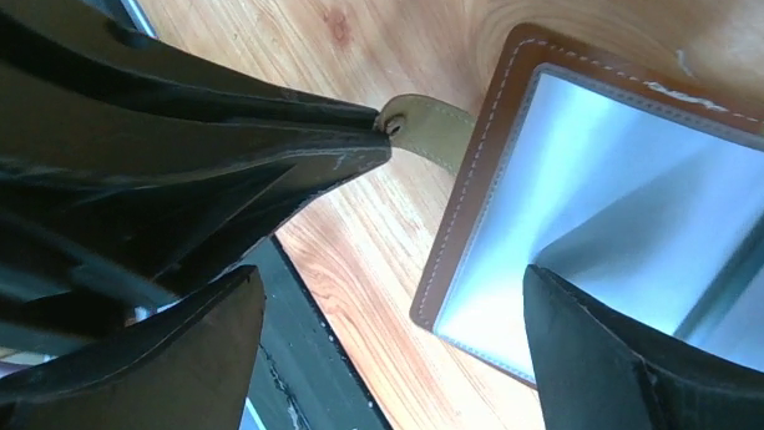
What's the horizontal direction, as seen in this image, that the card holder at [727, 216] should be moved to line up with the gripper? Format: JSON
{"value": "left"}
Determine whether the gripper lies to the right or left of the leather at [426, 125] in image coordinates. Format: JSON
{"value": "left"}
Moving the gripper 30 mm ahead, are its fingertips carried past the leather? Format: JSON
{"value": false}
